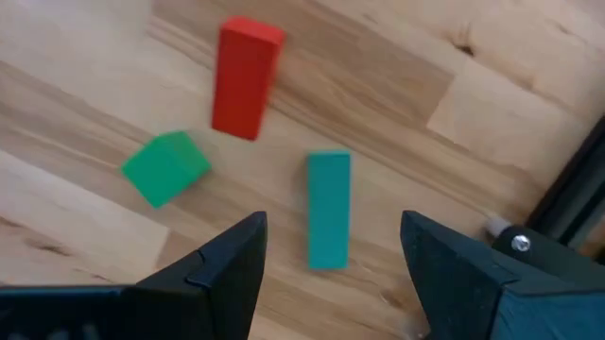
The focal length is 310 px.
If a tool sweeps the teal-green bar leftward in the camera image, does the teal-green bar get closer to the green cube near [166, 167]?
yes
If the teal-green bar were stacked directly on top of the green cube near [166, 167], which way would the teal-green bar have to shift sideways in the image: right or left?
left
